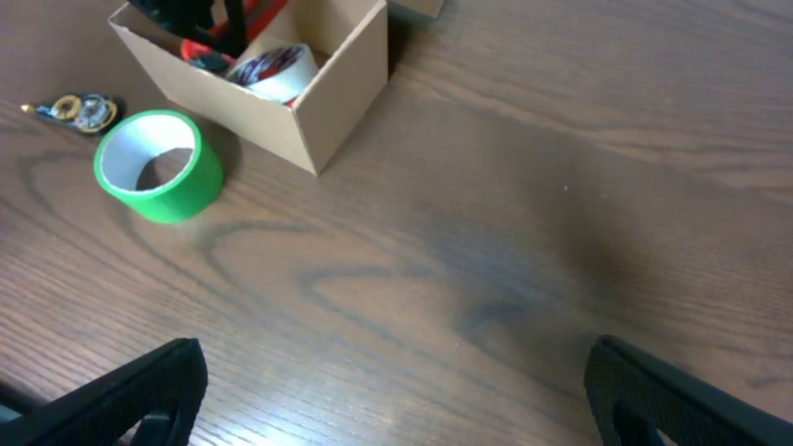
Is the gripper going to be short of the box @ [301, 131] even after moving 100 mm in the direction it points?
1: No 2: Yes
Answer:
2
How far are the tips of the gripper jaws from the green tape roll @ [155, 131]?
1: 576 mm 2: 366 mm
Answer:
2
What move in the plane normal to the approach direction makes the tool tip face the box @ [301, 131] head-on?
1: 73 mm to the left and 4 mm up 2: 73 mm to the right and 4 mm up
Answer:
1
